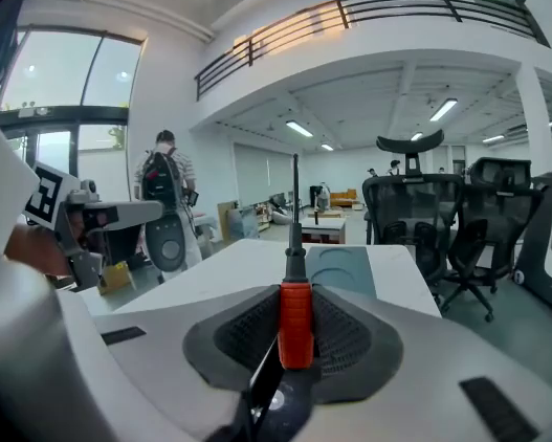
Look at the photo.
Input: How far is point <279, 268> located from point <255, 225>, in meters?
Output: 3.643 meters
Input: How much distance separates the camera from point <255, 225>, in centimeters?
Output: 409.6 centimeters
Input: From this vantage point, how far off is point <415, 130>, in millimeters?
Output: 3411 millimeters
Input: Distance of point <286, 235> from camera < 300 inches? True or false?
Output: True
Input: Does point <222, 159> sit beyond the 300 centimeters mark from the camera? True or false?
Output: True
